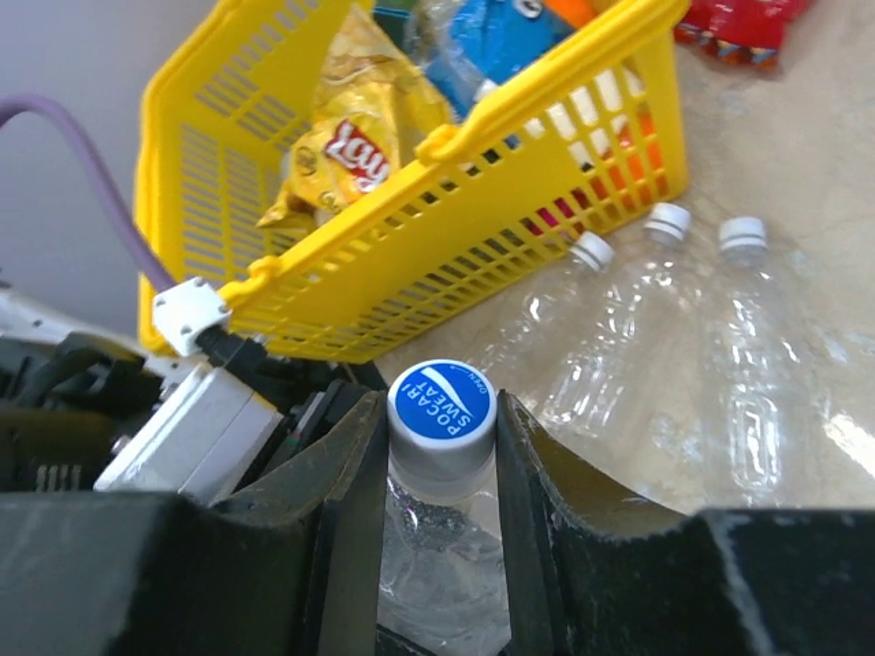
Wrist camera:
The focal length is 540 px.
farther item, the bottle cap at (670, 219) vs the white cap at (442, 399): bottle cap
the white cap at (442, 399) width (inches): 1.0
object length the white cap at (442, 399) (inches): 1.5
distance from the bottle cap at (670, 219) to the white cap at (442, 399) (inches): 13.7
